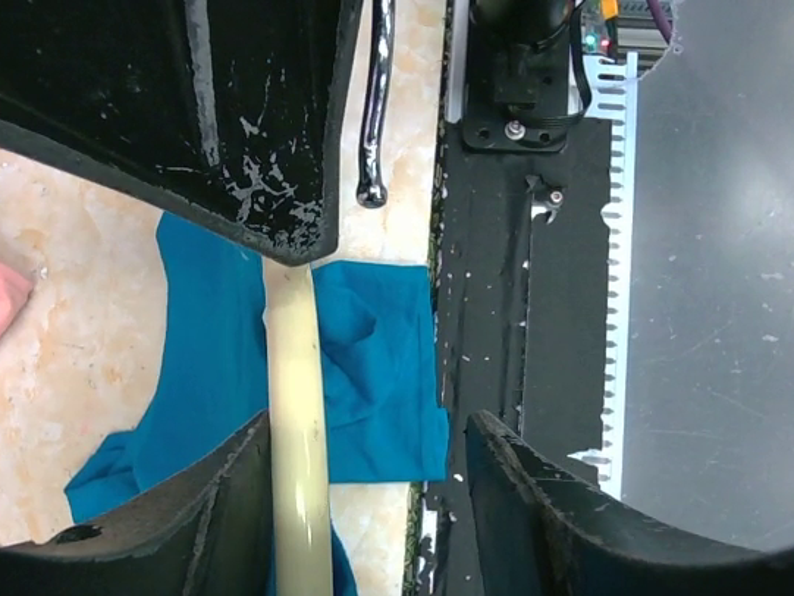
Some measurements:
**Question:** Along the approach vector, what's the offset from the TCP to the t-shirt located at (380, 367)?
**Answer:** 0.148 m

